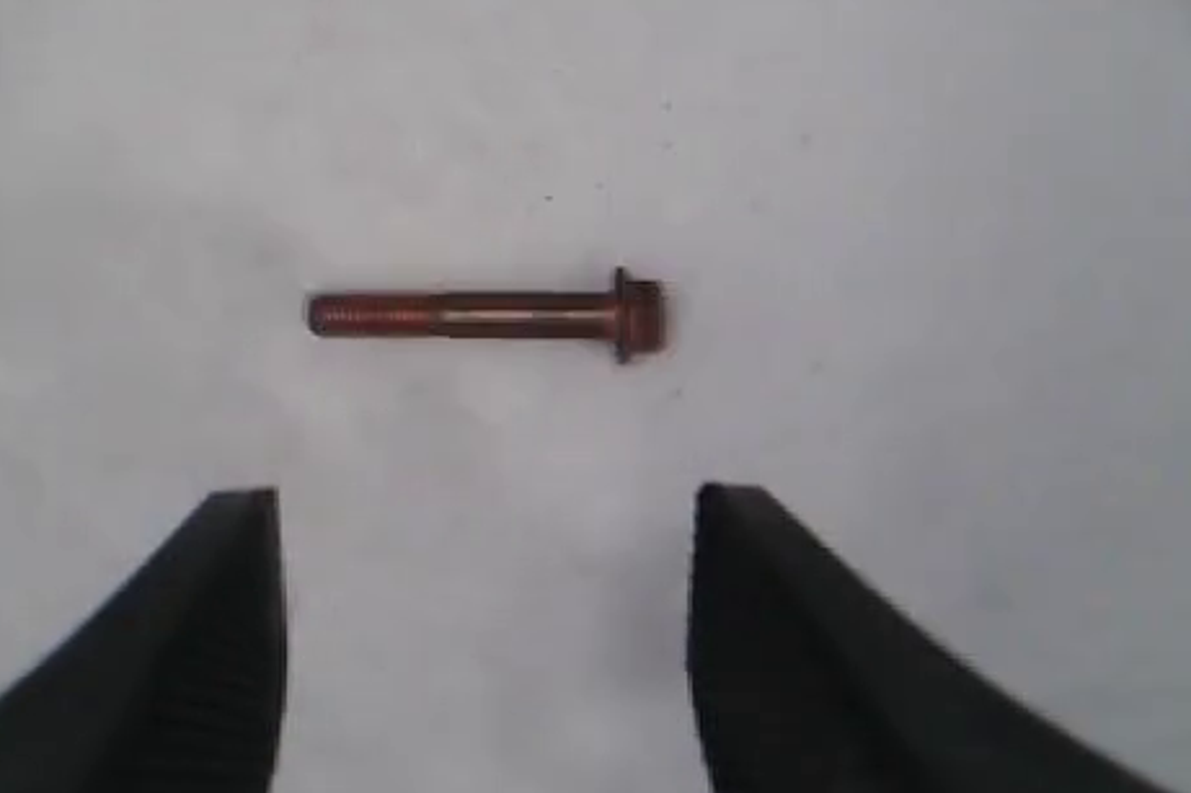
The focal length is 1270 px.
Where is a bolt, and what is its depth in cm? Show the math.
Pixel: (484, 311)
Opposite edges: (308, 316), (667, 316)
Size in pixels = 667 - 308 = 359 px
Actual size ≈ 7.3 cm
Depth = focal length · actual size / size in pixels = 1270 · 7.3 / 359 = 25.8 cm
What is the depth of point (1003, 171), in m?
0.26
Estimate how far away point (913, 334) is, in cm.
24.8
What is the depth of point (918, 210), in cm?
25.6
